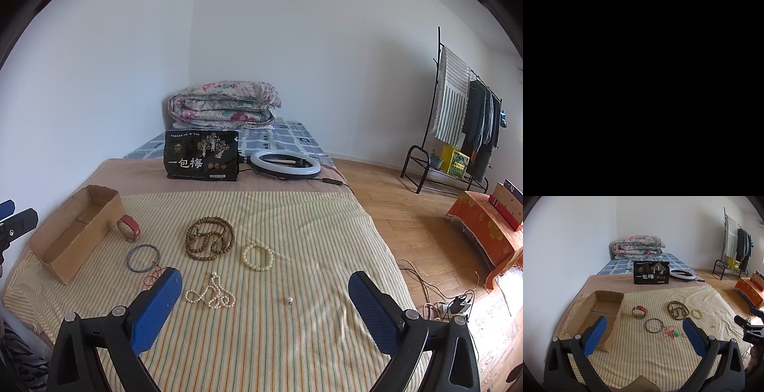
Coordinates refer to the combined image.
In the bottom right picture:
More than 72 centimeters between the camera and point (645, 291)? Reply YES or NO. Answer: NO
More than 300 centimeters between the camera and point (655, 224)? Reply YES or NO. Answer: NO
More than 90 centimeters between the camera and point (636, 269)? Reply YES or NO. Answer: NO
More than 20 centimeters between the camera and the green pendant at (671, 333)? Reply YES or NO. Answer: YES
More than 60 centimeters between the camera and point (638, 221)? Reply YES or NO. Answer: YES
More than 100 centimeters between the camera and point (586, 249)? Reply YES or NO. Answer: NO
